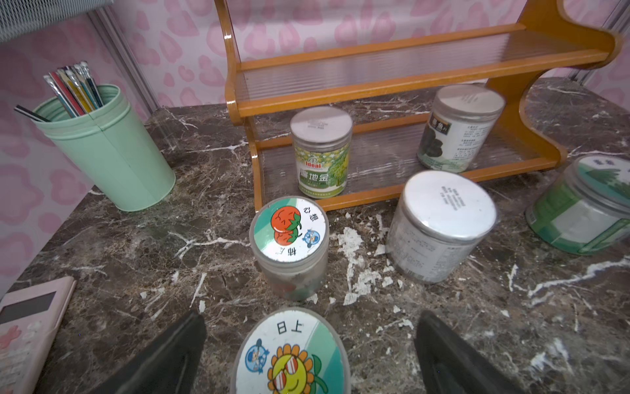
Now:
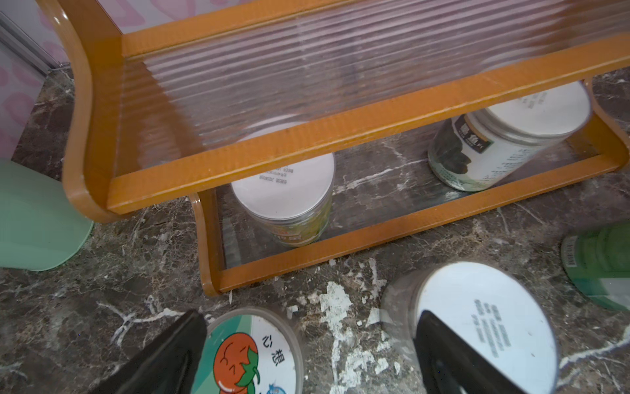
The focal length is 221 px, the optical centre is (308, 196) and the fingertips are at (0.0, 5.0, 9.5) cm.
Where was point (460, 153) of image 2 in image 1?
[435, 139]
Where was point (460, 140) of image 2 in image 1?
[433, 130]
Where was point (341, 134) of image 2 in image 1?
[357, 89]
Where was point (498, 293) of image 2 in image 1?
[457, 184]
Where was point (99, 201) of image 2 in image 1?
[237, 105]
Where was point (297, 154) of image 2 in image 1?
[334, 95]
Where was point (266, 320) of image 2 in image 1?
[307, 201]
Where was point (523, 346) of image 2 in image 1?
[473, 206]
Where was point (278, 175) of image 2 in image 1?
[319, 125]
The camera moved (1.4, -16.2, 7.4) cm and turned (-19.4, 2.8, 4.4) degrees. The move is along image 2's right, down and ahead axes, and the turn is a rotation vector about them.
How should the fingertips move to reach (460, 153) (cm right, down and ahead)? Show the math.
In image 1: (435, 139)
Lens distortion: small
Corrected for the turn = (435, 139) rotated by (19.4, -2.8, -4.4) degrees = (433, 40)
Shift in y = 40 - 153 = -113 px
Pixels from centre = 40 - 196 = -156 px
Depth = (focal length * move down - pixels from centre * move ahead) / shift = (221 * (-16.2) - (-156) * 7.4) / (-113) = (-3580.2 - (-1154.4)) / (-113) = -2425.8 / (-113) = 21.5 cm
Right of the camera ~ 14.9 cm
Down from the camera ~ -4.0 cm
From the fingertips = (right, down, depth) - fingertips = (14.9, -4.0, 21.5) - (0.0, 5.0, 9.5) = (14.9, -9.0, 12.0) cm
Between the fingers? no
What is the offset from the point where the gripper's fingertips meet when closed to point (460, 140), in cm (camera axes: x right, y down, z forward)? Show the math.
In image 1: (433, 130)
Lens distortion: small
Corrected for the turn = (433, 130) rotated by (19.4, -2.8, -4.4) degrees = (432, 27)
Shift in y = 27 - 140 = -113 px
Pixels from centre = 27 - 196 = -169 px
Depth = (focal length * move down - pixels from centre * move ahead) / shift = (221 * (-16.2) - (-169) * 7.4) / (-113) = (-3580.2 - (-1250.6)) / (-113) = -2329.6 / (-113) = 20.6 cm
Right of the camera ~ 14.3 cm
Down from the camera ~ -4.9 cm
From the fingertips = (right, down, depth) - fingertips = (14.3, -4.9, 20.6) - (0.0, 5.0, 9.5) = (14.3, -9.9, 11.1) cm
Between the fingers? no
